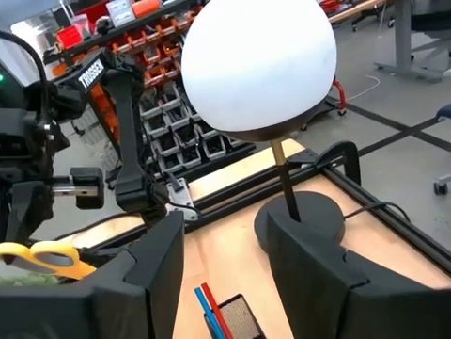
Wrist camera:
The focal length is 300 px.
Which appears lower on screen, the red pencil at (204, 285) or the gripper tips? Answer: The red pencil at (204, 285).
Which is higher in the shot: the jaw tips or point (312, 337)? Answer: The jaw tips.
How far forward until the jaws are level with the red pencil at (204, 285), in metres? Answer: 0.211 metres.
